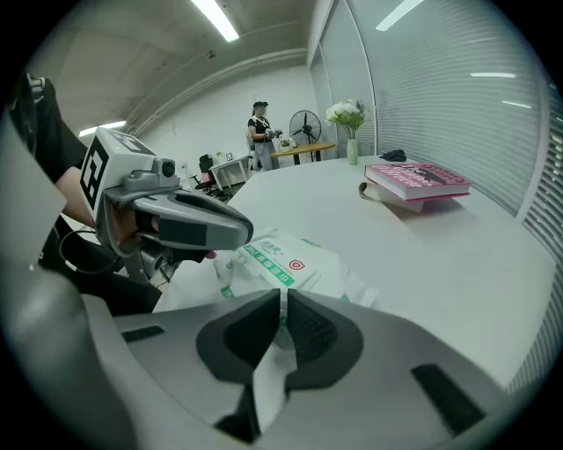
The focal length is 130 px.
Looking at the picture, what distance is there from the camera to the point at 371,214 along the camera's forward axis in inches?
10.09

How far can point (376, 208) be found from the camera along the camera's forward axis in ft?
0.89

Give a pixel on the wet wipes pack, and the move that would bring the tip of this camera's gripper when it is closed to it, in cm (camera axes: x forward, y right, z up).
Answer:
[289, 262], offset (3.9, 1.3, 1.2)

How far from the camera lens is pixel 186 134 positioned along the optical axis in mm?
2773

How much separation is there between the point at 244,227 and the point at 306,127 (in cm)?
317.8

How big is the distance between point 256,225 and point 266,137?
2.15m

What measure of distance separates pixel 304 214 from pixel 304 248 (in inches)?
6.42

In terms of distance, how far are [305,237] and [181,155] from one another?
4710mm

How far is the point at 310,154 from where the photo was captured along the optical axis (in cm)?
284.3

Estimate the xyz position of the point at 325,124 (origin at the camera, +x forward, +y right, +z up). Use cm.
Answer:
(215.6, 79.4, 196.3)

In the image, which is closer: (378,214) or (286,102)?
(378,214)

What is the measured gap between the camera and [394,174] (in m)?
0.22

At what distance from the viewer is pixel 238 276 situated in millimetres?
141

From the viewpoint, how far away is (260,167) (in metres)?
2.37

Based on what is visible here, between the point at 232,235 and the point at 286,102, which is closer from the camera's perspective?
the point at 232,235

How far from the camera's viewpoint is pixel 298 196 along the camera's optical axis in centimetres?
40.7

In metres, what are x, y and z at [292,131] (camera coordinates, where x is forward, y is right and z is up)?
(2.614, 0.169, 2.108)

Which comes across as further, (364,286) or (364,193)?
(364,193)
